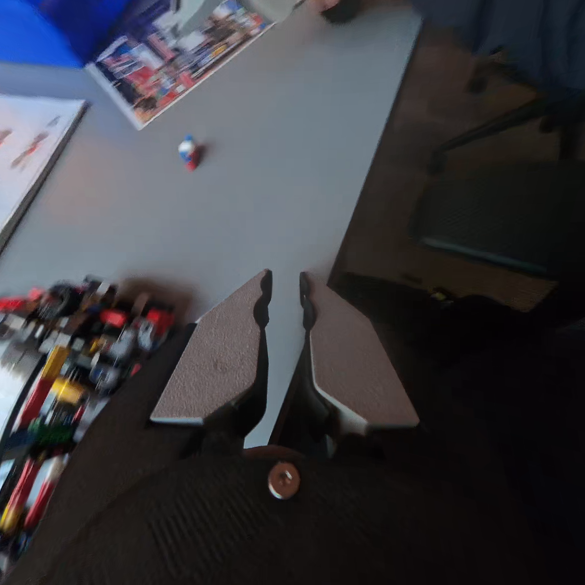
From where the picture was taken, the point at (412, 71) is about 106.7 centimeters away.
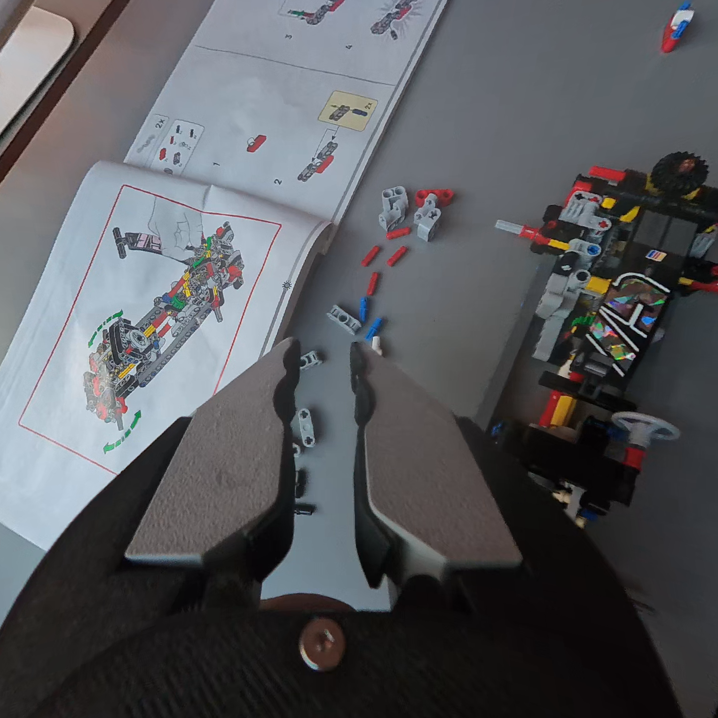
From where the picture was taken, the point at (125, 459) is about 22.5 centimeters away.
